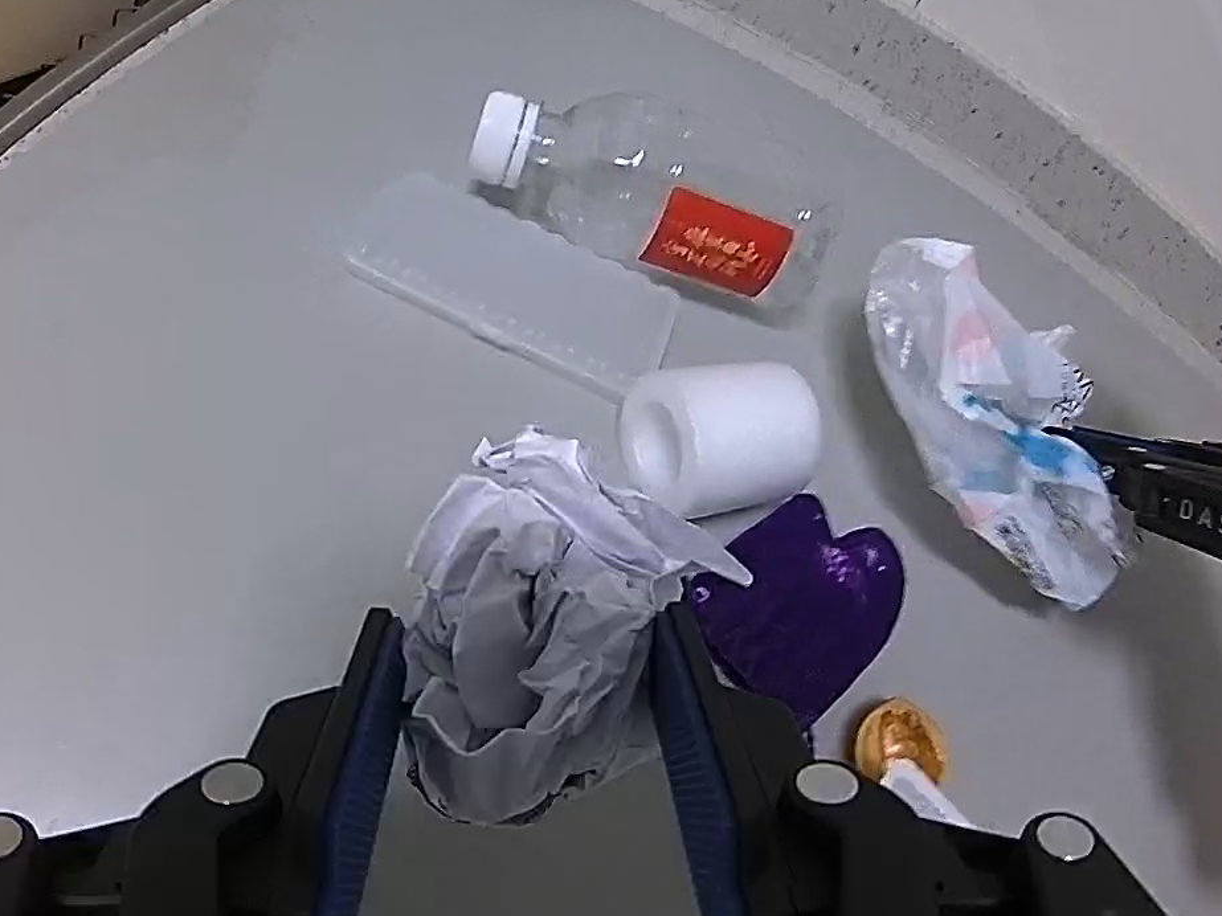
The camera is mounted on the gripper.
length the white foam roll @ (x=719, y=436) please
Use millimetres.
61 millimetres.
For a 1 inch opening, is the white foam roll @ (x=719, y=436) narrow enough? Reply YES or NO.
NO.
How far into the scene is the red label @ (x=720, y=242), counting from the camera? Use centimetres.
25.8 centimetres.
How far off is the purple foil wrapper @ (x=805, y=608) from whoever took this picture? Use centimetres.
21.1 centimetres.
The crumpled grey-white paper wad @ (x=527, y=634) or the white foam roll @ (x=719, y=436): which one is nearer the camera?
The crumpled grey-white paper wad.
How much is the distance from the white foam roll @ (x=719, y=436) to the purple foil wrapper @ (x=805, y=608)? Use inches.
2.1 inches.
